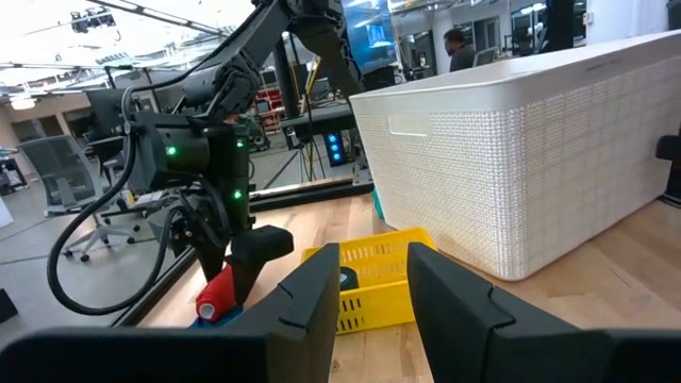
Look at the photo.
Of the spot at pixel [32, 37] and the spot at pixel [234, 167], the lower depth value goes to the spot at pixel [234, 167].
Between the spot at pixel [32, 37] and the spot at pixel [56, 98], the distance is 0.782 metres.
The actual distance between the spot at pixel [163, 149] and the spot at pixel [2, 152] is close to 6.003 metres.
